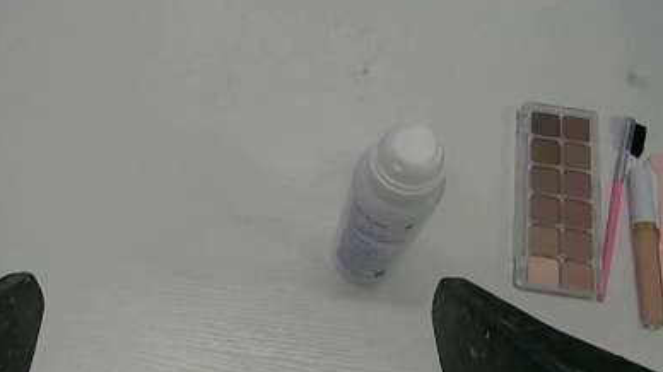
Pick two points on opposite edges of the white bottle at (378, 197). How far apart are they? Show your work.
Physical size ~ 3.8 cm
Edges: (353, 180), (421, 226)
Size in the image = sqrt((421 - 353)**2 + (226 - 180)**2) = 82 px
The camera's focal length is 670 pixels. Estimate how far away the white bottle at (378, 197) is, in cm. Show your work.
Distance from the camera = focal length * physical size / size in the image = 670 * 3.8 / 82 = 31.0 cm
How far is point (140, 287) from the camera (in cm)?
41.7
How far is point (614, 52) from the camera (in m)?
0.48
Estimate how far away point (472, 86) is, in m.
0.47
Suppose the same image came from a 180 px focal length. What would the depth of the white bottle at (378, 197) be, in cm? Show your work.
Distance from the camera = focal length * physical size / size in the image = 180 * 3.8 / 82 = 8.3 cm
